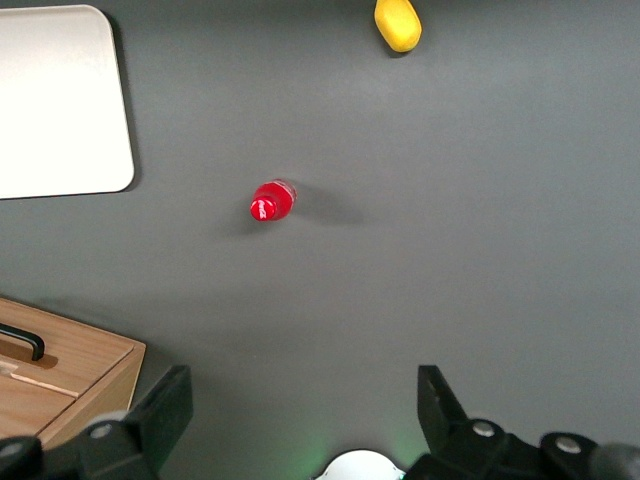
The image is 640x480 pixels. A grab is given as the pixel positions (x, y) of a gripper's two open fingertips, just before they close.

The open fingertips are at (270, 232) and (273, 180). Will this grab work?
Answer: Yes

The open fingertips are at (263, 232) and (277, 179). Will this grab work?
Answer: Yes

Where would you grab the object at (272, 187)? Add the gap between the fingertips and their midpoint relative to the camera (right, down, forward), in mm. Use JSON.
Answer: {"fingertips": [[256, 185], [287, 220]], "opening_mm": 58, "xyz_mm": [-66, -48, 492]}

